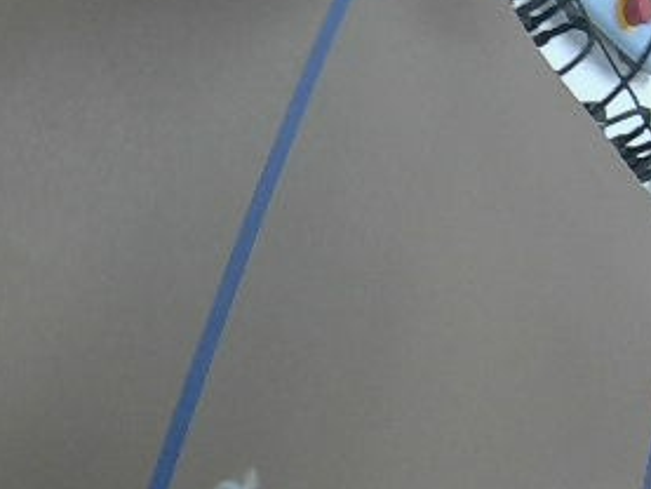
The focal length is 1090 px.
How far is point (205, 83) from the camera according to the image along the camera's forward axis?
0.54 metres

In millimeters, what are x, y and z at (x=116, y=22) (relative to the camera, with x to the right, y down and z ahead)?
(-98, -104, 506)

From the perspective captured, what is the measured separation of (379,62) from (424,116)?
0.154 feet

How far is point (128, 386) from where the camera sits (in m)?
0.46

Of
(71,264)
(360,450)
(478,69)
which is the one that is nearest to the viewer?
(71,264)

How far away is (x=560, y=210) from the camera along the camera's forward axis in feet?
2.50

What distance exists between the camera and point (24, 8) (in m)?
0.47

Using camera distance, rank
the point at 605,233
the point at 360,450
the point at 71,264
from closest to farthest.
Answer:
the point at 71,264 → the point at 360,450 → the point at 605,233

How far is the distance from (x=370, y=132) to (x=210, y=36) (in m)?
0.12

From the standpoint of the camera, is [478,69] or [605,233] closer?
[478,69]

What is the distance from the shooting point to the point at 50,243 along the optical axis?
17.66 inches

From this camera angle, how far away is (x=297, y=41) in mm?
593

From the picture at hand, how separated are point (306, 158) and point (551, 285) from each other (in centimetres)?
22.6

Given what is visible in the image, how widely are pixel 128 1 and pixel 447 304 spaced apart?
0.26 metres

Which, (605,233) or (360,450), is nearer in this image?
(360,450)

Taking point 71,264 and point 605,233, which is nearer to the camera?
point 71,264

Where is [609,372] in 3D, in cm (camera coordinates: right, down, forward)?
(18.9, 8.6, 75.2)

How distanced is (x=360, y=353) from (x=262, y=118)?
0.13 m

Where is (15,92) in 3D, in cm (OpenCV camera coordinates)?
(-13.2, -6.5, 45.6)

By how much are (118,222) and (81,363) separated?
0.07m

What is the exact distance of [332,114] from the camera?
60.3cm

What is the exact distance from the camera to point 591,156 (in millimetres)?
816

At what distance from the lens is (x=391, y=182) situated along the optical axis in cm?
63.0
